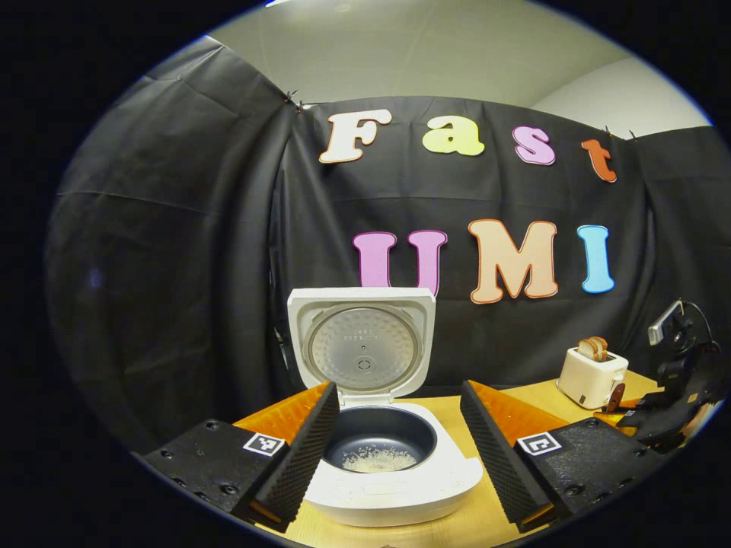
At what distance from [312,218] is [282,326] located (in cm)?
42.4

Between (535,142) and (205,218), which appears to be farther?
(535,142)

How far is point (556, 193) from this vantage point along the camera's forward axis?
2.077 ft

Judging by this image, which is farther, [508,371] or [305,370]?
[508,371]

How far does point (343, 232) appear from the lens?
812 mm

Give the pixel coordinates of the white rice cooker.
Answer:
(401, 479)

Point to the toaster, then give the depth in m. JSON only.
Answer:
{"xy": [592, 377], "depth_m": 0.343}

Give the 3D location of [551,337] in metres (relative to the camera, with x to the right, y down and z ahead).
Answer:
(0.640, 0.256, 0.640)

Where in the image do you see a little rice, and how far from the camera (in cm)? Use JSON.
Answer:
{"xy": [378, 459], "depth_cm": 32.3}

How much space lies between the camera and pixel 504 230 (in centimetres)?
66.1

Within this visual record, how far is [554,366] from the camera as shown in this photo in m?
0.621

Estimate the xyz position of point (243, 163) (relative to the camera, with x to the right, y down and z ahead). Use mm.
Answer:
(-398, -389, 624)

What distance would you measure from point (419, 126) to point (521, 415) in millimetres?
985

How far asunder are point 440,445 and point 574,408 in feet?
1.532

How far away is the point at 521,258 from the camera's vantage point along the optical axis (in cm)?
65.5

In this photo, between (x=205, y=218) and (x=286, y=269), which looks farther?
(x=286, y=269)

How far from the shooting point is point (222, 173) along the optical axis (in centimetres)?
54.3

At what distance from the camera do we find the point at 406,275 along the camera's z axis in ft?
2.497

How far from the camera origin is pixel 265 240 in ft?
2.433

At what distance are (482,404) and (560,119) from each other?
1.293 meters
